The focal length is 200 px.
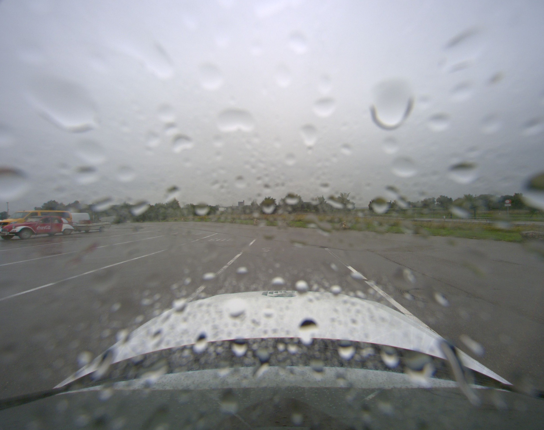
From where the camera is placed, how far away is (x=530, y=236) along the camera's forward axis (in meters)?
7.84

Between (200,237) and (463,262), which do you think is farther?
(200,237)

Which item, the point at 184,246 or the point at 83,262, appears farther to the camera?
the point at 184,246

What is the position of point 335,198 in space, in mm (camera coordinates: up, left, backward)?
(4825, -19341, -65739)

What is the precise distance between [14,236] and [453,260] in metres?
22.9

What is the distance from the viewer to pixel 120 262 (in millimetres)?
6565

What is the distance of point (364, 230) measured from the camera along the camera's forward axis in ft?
47.8

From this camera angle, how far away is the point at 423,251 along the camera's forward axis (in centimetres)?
747

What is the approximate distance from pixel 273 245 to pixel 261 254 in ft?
7.08

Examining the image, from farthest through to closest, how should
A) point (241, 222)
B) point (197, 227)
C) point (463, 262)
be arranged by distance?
point (241, 222), point (197, 227), point (463, 262)

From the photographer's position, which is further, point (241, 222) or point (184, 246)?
point (241, 222)

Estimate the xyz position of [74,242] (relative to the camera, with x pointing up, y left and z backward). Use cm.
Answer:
(-224, 1610, -1630)

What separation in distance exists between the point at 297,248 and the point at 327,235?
14.7 feet

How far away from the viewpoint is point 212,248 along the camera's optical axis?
9267 mm

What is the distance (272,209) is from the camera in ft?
248

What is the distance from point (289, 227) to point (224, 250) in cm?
1111

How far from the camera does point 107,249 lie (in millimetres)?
9194

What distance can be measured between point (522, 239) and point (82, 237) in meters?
28.1

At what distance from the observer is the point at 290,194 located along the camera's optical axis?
58548mm

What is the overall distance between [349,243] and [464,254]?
162 inches

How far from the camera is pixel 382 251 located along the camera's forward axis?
7.71 meters

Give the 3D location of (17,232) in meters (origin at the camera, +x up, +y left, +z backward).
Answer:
(-1.14, 16.31, -12.86)

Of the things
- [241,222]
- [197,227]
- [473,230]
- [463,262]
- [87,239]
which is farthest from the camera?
[241,222]
